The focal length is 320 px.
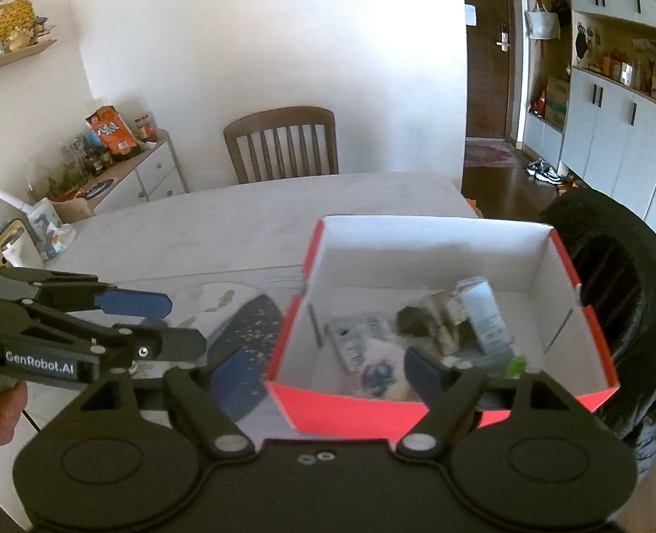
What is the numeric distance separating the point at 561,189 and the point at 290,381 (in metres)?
2.571

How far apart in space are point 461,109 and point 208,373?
1.385 meters

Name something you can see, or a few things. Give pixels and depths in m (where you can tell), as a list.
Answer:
- round mat (248, 327): 0.398 m
- red shoebox (369, 416): 0.221 m
- black padded chair (633, 259)
- pale table (231, 224): 0.590 m
- small pale-blue carton (486, 314): 0.279 m
- wooden chair (287, 145): 1.270 m

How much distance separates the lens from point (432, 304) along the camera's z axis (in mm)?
360

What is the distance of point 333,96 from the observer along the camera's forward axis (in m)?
1.142

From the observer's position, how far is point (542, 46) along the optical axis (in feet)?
5.869

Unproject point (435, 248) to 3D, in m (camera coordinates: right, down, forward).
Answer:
(0.126, -0.022, 0.361)

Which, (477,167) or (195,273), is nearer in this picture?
(195,273)

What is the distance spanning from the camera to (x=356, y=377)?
271 millimetres

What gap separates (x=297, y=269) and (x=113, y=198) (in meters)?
0.822

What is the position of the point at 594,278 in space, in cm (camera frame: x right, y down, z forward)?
(60.1, 2.0, 53.2)

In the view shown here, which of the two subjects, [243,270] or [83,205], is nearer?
[243,270]

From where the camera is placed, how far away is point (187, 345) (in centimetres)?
15.8

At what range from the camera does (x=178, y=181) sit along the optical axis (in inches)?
52.16

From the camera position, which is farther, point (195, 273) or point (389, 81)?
point (389, 81)

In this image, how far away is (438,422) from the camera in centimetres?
6.2

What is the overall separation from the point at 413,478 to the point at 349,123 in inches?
52.33

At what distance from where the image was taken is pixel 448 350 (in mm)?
310
